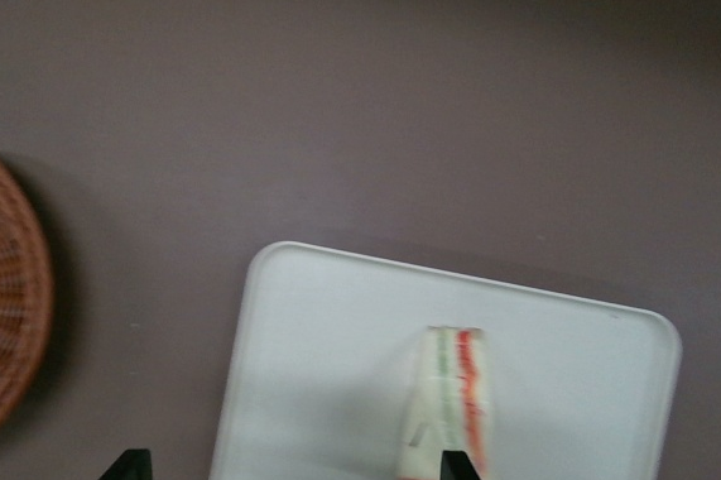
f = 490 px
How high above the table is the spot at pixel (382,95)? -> approx. 0.0 centimetres
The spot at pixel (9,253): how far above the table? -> approx. 1.7 centimetres
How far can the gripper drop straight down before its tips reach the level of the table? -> approx. 27.2 centimetres
